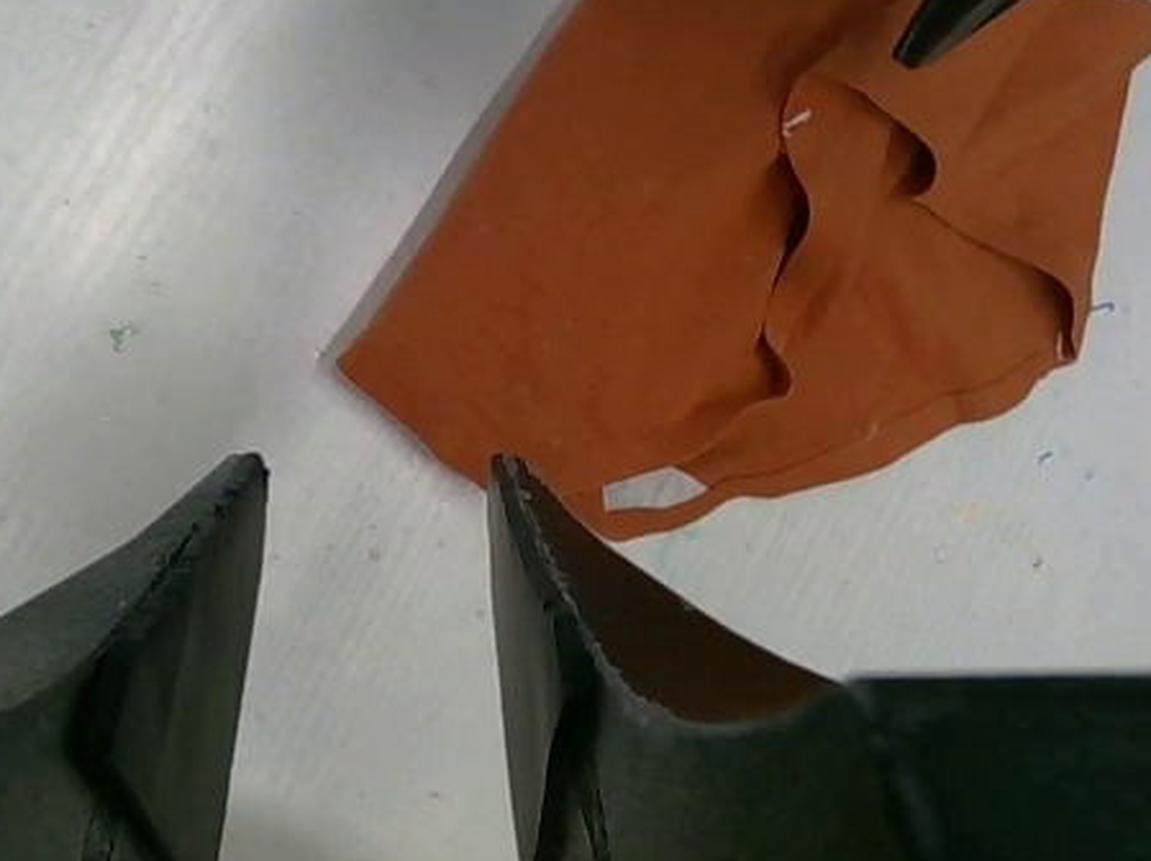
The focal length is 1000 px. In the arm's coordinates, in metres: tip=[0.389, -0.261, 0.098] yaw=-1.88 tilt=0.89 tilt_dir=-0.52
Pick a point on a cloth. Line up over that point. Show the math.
Cloth: pixel (744, 257)
Where the gripper would land: (303, 419)
Gap right in the image ≈ 0.108 m
Gap up in the image ≈ 0.039 m
Image right, in the arm's axes = (cos(yaw), sin(yaw)) = (cos(-1.88), sin(-1.88)) = (-0.304, -0.953)
Image up, in the arm's axes = (-sin(yaw), cos(yaw)) = (0.953, -0.304)
Move = gap right * image right + gap up * image up = 0.108 * (-0.304, -0.953) + 0.039 * (0.953, -0.304) = (0.004, -0.115) m
New position = tip + move = (0.389, -0.261) + (0.004, -0.115) = (0.393, -0.376) m
Length of the move = sqrt(0.004^2 + (-0.115)^2) = 0.115 m
Lined up to begin with (within 0.02 m)? 0.115 >= 0.02, so no
